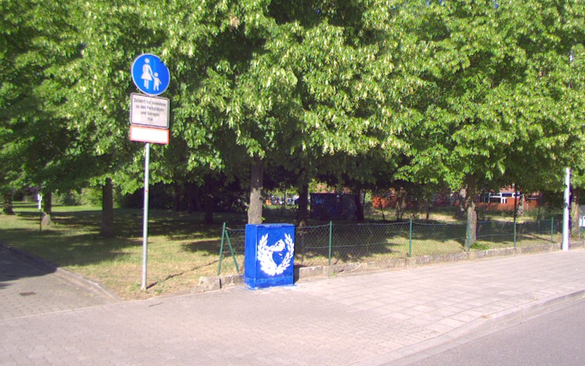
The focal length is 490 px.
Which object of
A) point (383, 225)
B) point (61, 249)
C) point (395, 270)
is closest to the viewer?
point (395, 270)

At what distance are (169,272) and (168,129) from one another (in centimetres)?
253

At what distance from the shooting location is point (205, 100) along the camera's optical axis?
714 centimetres

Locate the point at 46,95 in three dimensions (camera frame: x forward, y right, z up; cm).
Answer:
(1177, -596, 204)

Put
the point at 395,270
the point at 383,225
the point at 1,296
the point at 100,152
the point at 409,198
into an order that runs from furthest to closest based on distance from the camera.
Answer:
the point at 409,198, the point at 383,225, the point at 395,270, the point at 100,152, the point at 1,296

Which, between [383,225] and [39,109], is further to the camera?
[383,225]

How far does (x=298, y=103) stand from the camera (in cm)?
862

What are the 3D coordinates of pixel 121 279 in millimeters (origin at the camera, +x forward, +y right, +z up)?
(7687, -2736, -1493)

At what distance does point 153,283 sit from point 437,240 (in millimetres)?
10294

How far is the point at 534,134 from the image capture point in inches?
492

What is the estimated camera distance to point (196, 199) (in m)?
37.2

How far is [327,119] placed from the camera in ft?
24.9

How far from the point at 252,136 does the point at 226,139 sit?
1186mm

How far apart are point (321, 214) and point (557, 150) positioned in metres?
15.1

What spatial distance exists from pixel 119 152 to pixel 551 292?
7.70 meters

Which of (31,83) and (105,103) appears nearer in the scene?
(105,103)

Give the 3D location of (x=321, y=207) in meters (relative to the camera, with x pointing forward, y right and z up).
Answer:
(27.13, 1.61, -1.31)

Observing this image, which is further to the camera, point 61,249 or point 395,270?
point 61,249

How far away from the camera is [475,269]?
10.4m

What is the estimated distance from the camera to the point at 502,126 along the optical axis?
11.8 meters

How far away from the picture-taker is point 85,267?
865 cm

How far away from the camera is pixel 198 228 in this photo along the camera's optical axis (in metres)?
20.0

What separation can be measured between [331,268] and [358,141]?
259 cm
